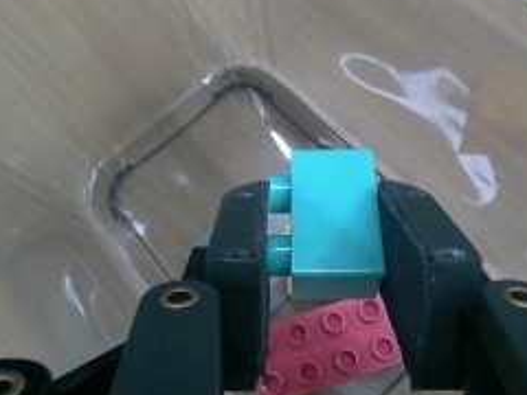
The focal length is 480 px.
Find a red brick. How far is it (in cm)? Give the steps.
Location: (332, 350)
Opposite edges: (308, 312), (332, 387)
Span in the image = √((332 - 308)² + (387 - 312)²) = 79 px
Physical span ≈ 3.1 cm
Depth = focal length × physical span / span in the image = 480 × 3.1 / 79 = 18.8 cm
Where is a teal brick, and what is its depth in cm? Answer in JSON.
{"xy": [332, 220], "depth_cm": 10.5}
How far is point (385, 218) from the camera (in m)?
0.097
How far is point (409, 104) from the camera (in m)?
0.252
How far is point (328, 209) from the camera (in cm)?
10.8
